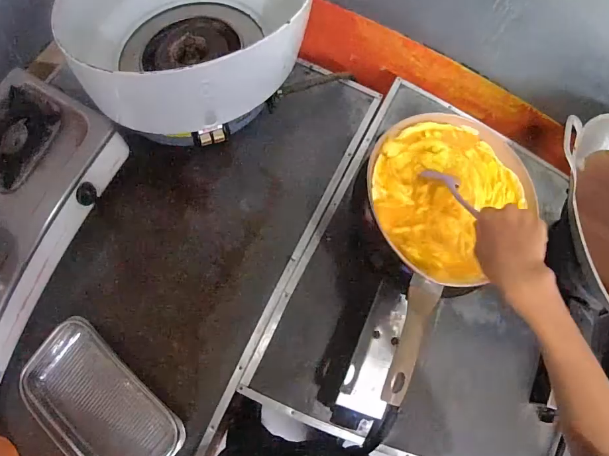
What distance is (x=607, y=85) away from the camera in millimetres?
786

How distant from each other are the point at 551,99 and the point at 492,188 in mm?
485

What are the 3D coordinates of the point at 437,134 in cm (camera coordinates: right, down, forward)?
(22.5, -16.1, 66.1)

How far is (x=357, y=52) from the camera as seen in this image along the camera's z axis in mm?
1108

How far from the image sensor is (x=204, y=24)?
31.81 inches

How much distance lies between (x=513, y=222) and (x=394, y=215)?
0.795 feet

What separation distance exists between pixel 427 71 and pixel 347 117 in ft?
0.995

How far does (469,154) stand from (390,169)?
0.155m

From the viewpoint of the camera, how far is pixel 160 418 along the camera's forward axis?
2.042 feet

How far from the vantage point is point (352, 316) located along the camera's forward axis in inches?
28.99

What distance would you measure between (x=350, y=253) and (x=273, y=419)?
348mm

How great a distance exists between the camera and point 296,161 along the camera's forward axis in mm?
846

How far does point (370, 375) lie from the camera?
0.642m

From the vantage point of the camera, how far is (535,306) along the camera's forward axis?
36.2 cm

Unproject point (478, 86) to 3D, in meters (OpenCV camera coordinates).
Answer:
(0.462, -0.382, 0.978)

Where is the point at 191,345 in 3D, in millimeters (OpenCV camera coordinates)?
(-208, 212, 701)

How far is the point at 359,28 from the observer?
3.387ft
